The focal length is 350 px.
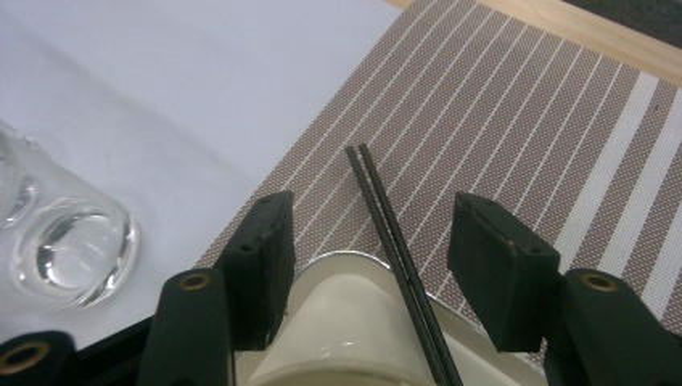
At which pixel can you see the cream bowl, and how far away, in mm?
(354,338), 173 mm

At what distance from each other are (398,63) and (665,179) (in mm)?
167

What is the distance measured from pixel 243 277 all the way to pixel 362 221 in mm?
126

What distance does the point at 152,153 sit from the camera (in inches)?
8.49

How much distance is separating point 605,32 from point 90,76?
0.359 meters

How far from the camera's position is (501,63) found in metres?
0.226

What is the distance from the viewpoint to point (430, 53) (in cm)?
23.1

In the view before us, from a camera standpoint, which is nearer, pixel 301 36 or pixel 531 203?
pixel 531 203

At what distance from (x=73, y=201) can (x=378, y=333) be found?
7.58 inches

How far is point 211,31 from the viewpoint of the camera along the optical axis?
24.8 cm

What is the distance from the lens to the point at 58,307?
186 mm

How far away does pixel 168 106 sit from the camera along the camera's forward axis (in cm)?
22.7

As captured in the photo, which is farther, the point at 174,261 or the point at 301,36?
the point at 301,36

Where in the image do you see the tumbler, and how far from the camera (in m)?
[71, 242], 0.198 m

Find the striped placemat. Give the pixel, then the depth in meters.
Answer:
(517,131), 0.208 meters

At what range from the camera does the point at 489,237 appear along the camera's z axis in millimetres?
81

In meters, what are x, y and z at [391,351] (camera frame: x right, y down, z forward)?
(0.025, 0.077, 0.170)

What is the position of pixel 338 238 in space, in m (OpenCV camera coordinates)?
(-0.001, 0.025, 0.191)

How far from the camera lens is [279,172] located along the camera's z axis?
0.677 feet
